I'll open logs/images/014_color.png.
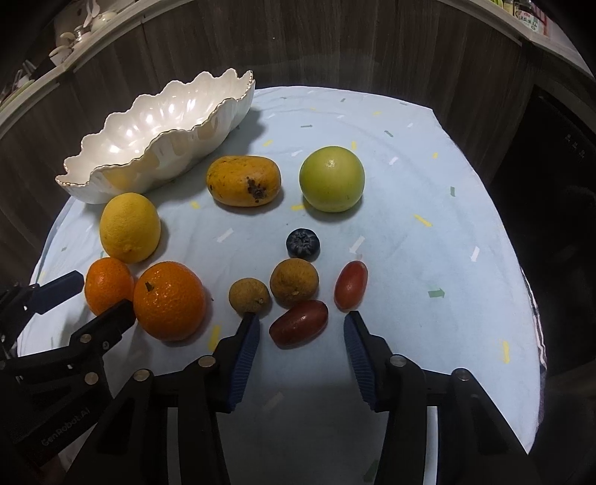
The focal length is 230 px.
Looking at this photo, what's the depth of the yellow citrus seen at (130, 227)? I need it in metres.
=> 0.126
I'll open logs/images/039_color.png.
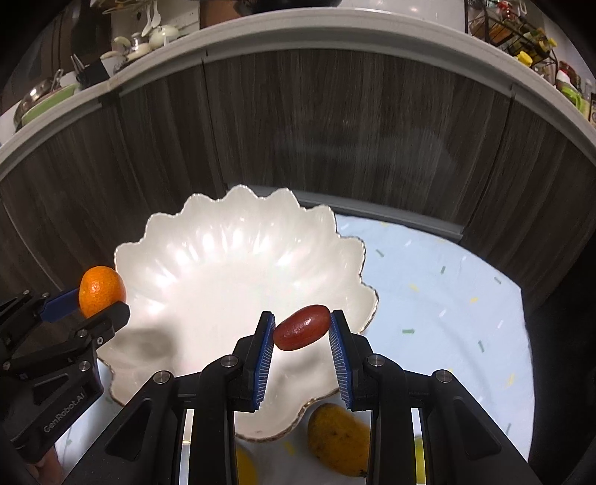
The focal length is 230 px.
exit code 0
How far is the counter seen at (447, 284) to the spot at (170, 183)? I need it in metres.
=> 0.713
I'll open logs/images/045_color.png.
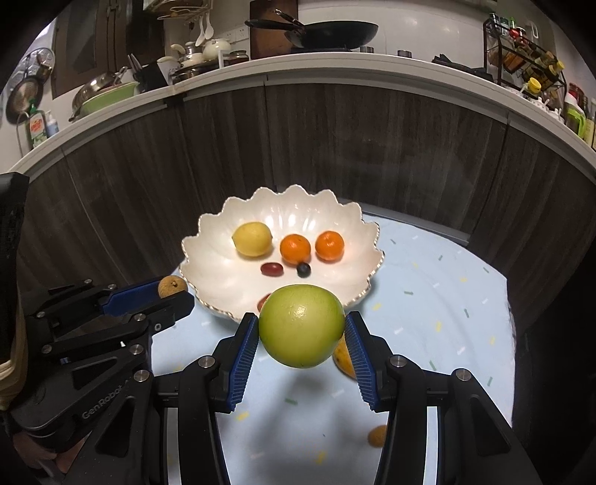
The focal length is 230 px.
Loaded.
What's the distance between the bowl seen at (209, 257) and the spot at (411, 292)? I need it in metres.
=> 0.312
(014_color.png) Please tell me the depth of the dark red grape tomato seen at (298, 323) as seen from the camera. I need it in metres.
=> 0.114
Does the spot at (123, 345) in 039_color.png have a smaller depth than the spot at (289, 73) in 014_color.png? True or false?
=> True.
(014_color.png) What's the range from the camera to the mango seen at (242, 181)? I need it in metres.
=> 0.151
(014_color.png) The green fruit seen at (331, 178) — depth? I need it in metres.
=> 0.141
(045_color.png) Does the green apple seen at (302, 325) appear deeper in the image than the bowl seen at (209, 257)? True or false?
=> False.
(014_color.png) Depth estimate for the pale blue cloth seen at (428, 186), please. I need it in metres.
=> 0.179
